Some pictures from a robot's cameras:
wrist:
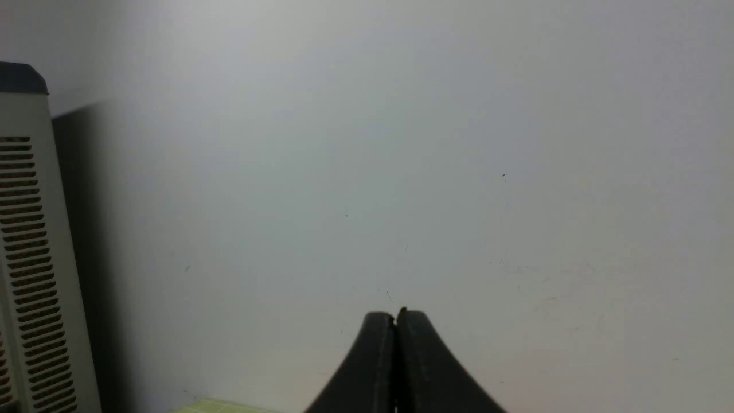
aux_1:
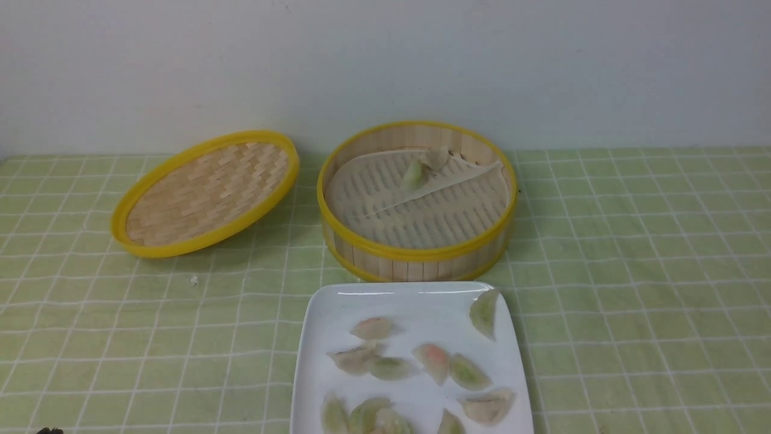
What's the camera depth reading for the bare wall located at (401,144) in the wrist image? approximately 73.6 centimetres
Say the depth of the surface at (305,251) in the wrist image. approximately 86.8 centimetres
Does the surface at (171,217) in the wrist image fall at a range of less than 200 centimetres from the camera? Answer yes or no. yes
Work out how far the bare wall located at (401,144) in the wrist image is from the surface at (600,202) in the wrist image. approximately 27.3 centimetres
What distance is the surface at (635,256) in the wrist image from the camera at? approximately 60.1 centimetres
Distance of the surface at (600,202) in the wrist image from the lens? approximately 61.1 centimetres
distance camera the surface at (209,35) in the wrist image approximately 89.5 centimetres
